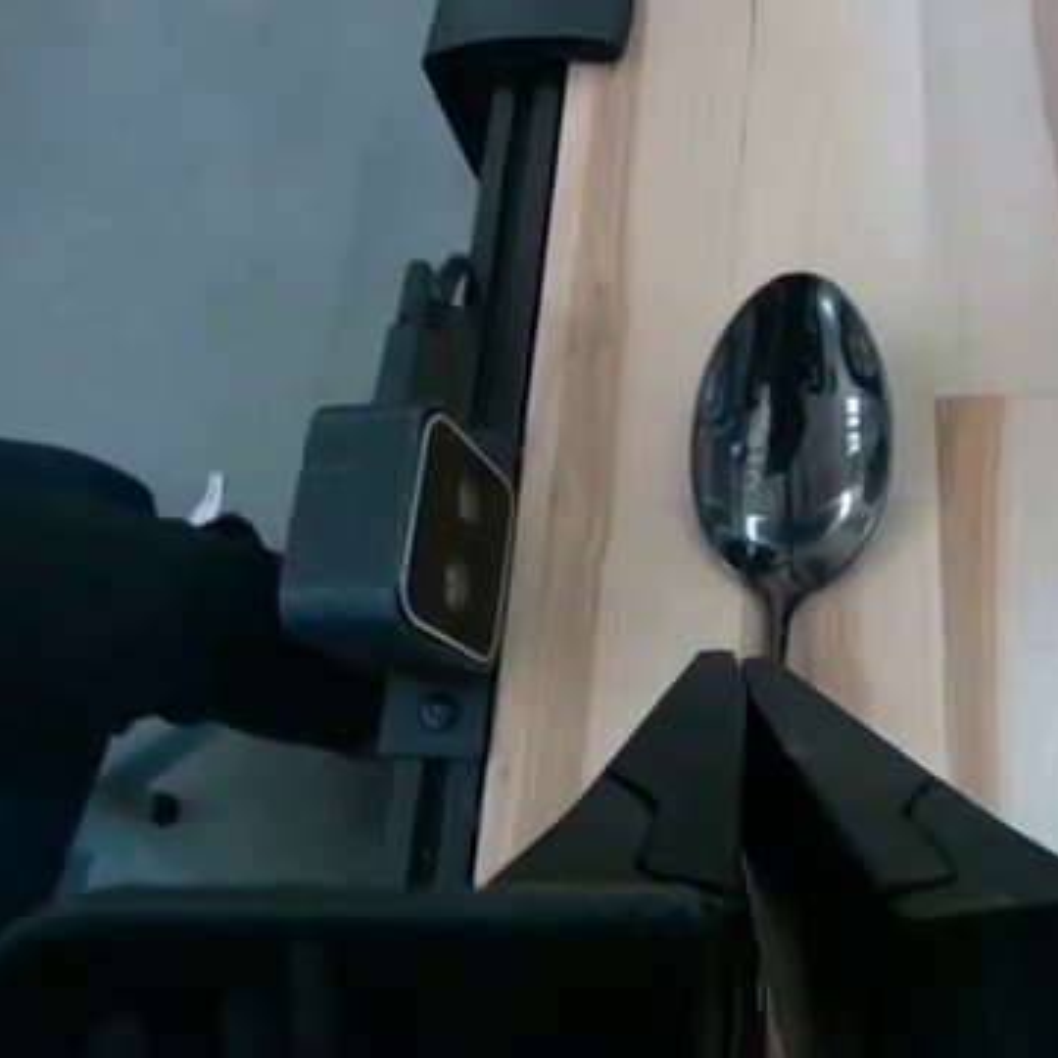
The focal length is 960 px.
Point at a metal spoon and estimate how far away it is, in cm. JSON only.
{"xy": [792, 421], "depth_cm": 19.8}
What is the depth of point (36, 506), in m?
0.568
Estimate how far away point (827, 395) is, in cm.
19.7
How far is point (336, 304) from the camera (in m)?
1.273
